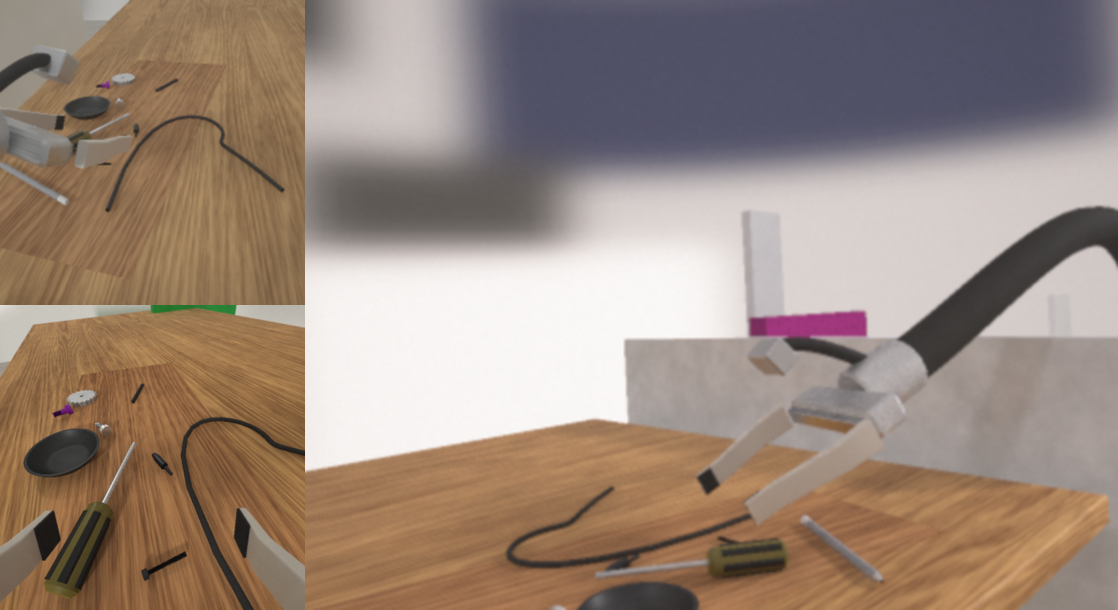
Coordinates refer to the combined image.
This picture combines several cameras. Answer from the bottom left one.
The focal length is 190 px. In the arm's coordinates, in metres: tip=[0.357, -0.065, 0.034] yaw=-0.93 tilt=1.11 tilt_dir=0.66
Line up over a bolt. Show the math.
Bolt: pixel (161, 565)
Where the gripper would land, going straight down: (154, 551)
Offset right in the picture ~ 0.006 m
Offset up in the picture ~ -0.011 m
Picture right, in the arm's axes = (cos(yaw), sin(yaw)) = (cos(-0.93), sin(-0.93)) = (0.598, -0.802)
Picture up, in the arm's axes = (-sin(yaw), cos(yaw)) = (0.802, 0.598)
Move = offset right * picture right + offset up * picture up = 0.006 * (0.598, -0.802) + (-0.011) * (0.802, 0.598) = (-0.005, -0.011) m
Target = tip + move = (0.357, -0.065) + (-0.005, -0.011) = (0.352, -0.076) m
Distance to move = sqrt((-0.005)**2 + (-0.011)**2) = 0.012 m
Lined up before moving (within 0.02 m)? 0.012 < 0.02, so yes
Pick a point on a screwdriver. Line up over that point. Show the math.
Screwdriver: pixel (82, 544)
Where the gripper would land, going straight down: (154, 551)
Offset right in the picture ~ -0.045 m
Offset up in the picture ~ -0.002 m
Picture right, in the arm's axes = (cos(yaw), sin(yaw)) = (cos(-0.93), sin(-0.93)) = (0.598, -0.802)
Picture up, in the arm's axes = (-sin(yaw), cos(yaw)) = (0.802, 0.598)
Move = offset right * picture right + offset up * picture up = -0.045 * (0.598, -0.802) + (-0.002) * (0.802, 0.598) = (-0.029, 0.035) m
Target = tip + move = (0.357, -0.065) + (-0.029, 0.035) = (0.328, -0.030) m
Distance to move = sqrt((-0.029)**2 + 0.035**2) = 0.045 m
Lined up before moving (within 0.02 m)? 0.045 >= 0.02, so no
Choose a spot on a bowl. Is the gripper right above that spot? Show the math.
Bowl: pixel (62, 453)
Where the gripper would land, going straight down: (154, 551)
Offset right in the picture ~ -0.116 m
Offset up in the picture ~ 0.112 m
Picture right, in the arm's axes = (cos(yaw), sin(yaw)) = (cos(-0.93), sin(-0.93)) = (0.598, -0.802)
Picture up, in the arm's axes = (-sin(yaw), cos(yaw)) = (0.802, 0.598)
Move = offset right * picture right + offset up * picture up = -0.116 * (0.598, -0.802) + 0.112 * (0.802, 0.598) = (0.020, 0.160) m
Target = tip + move = (0.357, -0.065) + (0.020, 0.160) = (0.377, 0.095) m
Distance to move = sqrt(0.020**2 + 0.160**2) = 0.161 m
Lined up (within 0.02 m)? 0.161 >= 0.02, so no
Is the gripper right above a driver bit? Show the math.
Driver bit: pixel (137, 394)
Where the gripper would land, going straight down: (154, 551)
Offset right in the picture ~ -0.041 m
Offset up in the picture ~ 0.255 m
Picture right, in the arm's axes = (cos(yaw), sin(yaw)) = (cos(-0.93), sin(-0.93)) = (0.598, -0.802)
Picture up, in the arm's axes = (-sin(yaw), cos(yaw)) = (0.802, 0.598)
Move = offset right * picture right + offset up * picture up = -0.041 * (0.598, -0.802) + 0.255 * (0.802, 0.598) = (0.180, 0.185) m
Target = tip + move = (0.357, -0.065) + (0.180, 0.185) = (0.537, 0.120) m
Distance to move = sqrt(0.180**2 + 0.185**2) = 0.258 m
Lined up (within 0.02 m)? 0.258 >= 0.02, so no
